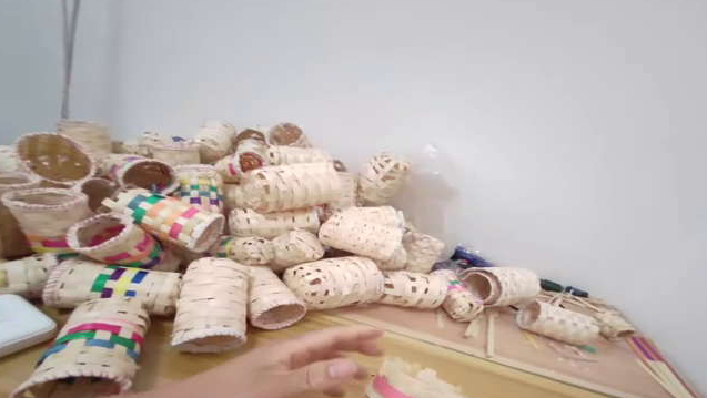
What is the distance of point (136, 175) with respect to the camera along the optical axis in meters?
0.523

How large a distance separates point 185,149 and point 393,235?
0.345m

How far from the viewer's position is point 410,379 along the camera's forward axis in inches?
7.53

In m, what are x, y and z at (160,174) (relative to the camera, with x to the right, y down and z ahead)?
(-0.266, -0.041, 0.521)

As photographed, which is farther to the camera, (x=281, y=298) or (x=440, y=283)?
(x=440, y=283)

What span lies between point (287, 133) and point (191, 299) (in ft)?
1.494

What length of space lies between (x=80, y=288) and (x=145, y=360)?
4.27 inches

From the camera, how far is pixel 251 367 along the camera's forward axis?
0.191 metres

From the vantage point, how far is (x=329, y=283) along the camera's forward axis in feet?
1.328

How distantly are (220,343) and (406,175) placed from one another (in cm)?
48.8

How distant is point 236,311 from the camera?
12.61 inches

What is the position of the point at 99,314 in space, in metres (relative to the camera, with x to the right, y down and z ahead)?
(-0.212, 0.127, 0.285)

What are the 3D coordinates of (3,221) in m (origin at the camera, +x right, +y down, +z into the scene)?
(-0.353, 0.032, 0.376)

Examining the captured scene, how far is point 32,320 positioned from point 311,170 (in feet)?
1.145

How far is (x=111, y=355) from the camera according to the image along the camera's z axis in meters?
0.246

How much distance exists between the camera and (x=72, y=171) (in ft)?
1.716

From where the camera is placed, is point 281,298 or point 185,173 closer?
point 281,298

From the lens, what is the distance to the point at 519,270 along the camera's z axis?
22.26 inches

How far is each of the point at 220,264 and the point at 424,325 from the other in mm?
310

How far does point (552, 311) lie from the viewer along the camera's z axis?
1.653 feet
